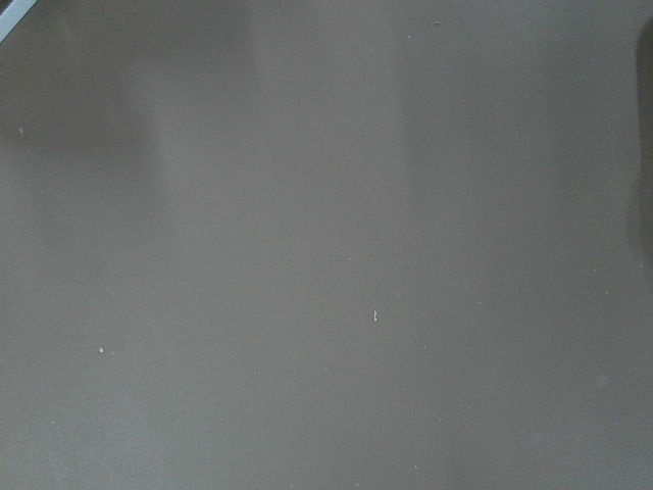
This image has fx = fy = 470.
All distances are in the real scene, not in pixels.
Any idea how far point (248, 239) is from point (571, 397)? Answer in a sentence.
Point (248, 239) and point (571, 397) are 26.1cm apart.
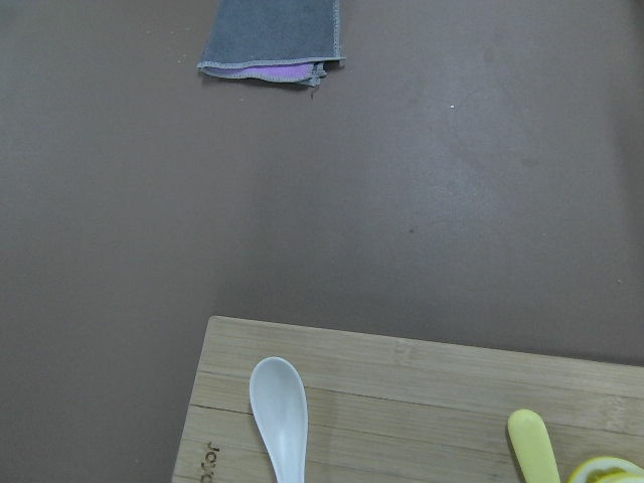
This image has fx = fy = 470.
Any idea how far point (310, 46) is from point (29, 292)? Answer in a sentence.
Point (310, 46) and point (29, 292) are 32.9cm apart.
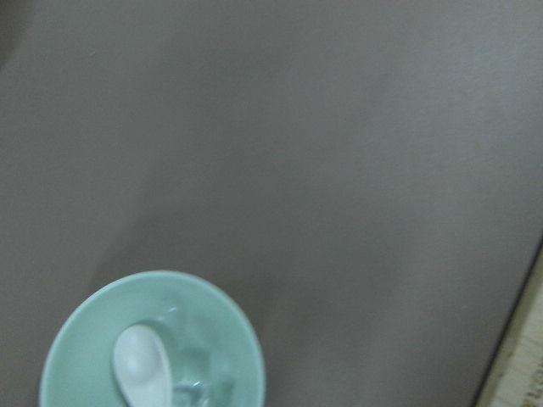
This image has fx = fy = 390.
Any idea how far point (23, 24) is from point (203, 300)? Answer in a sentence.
Point (23, 24) and point (203, 300) are 29.3cm apart.
